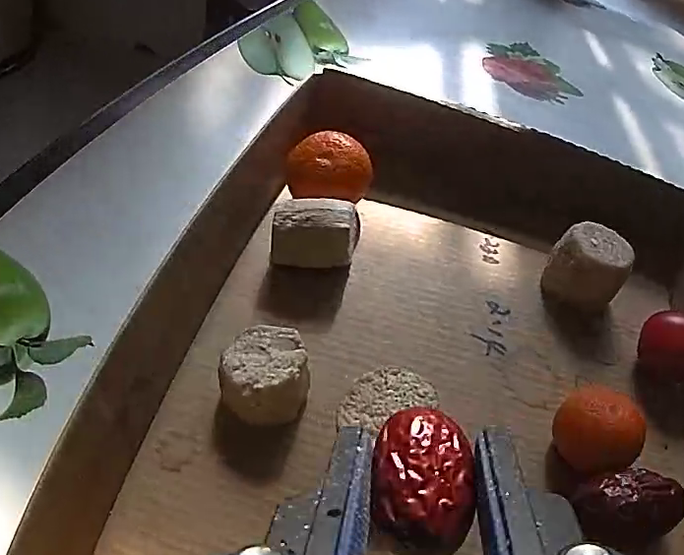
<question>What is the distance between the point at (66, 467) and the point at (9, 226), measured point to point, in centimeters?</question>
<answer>I'd say 10.2 centimeters.</answer>
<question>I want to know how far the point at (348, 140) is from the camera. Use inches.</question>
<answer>9.7 inches from the camera.</answer>
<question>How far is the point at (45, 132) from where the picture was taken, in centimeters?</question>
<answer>Roughly 140.7 centimeters from the viewpoint.</answer>
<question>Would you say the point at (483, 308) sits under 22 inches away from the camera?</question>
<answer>Yes</answer>
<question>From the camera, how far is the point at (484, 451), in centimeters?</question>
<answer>Depth: 10.7 centimeters.</answer>
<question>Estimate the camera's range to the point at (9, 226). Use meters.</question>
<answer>I'd estimate 0.198 meters.</answer>
